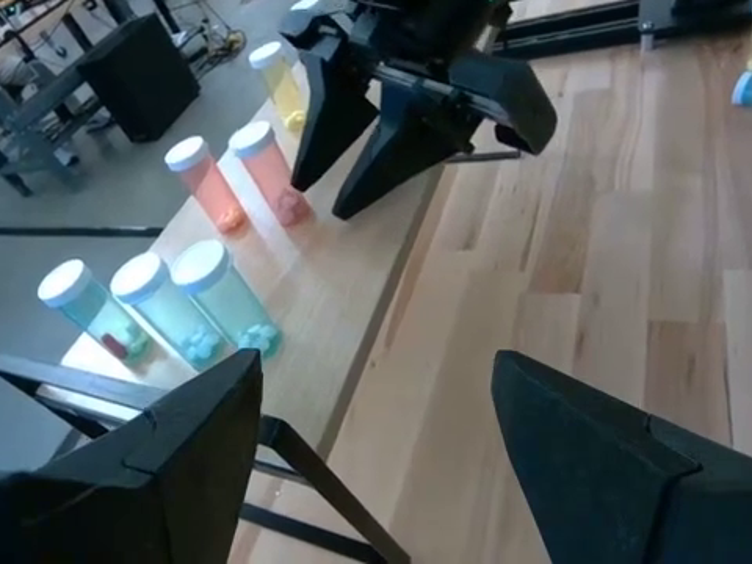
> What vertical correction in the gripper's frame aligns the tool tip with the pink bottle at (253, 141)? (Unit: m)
You'd move 0.035 metres up.
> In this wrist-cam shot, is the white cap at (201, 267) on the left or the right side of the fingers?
Looks like left.
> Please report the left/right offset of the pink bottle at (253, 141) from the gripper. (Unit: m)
From here, 0.059 metres to the left.
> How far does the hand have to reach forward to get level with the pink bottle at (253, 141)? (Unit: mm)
Looks like 190 millimetres.
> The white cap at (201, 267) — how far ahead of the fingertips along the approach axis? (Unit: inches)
Approx. 4.4 inches.
